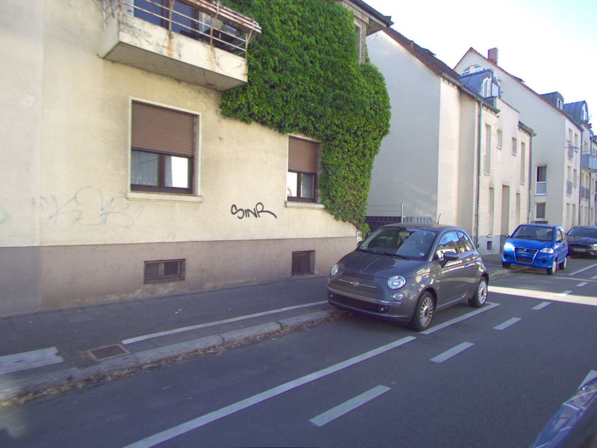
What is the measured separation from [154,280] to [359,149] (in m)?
6.29

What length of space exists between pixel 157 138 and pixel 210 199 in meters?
1.48

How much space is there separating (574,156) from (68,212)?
113ft

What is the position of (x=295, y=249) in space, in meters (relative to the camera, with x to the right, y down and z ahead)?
(-0.08, 0.59, 8.99)

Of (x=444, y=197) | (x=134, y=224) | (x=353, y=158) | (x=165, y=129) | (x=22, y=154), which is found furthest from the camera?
(x=444, y=197)

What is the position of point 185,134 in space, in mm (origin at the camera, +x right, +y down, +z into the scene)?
(-2185, -1658, 6987)

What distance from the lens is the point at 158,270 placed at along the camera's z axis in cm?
666

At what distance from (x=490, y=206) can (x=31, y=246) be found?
17509 millimetres

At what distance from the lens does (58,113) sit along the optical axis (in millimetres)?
5363

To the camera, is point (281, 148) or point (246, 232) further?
point (281, 148)

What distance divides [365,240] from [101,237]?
4480 millimetres

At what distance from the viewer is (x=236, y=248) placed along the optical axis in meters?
7.74

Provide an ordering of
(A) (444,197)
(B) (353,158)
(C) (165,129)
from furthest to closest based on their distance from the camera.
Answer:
(A) (444,197) > (B) (353,158) > (C) (165,129)

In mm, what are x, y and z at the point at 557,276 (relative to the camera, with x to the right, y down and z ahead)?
(7331, 1443, 10995)

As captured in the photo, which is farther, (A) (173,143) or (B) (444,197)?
(B) (444,197)

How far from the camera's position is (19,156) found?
5057 millimetres

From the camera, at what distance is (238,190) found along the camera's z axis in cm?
780

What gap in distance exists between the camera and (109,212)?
5.96 m

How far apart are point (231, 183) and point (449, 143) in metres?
11.3

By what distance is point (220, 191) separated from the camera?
7472mm

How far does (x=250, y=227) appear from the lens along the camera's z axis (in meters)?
8.02

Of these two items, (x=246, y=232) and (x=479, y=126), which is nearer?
(x=246, y=232)

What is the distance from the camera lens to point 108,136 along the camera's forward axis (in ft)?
19.3
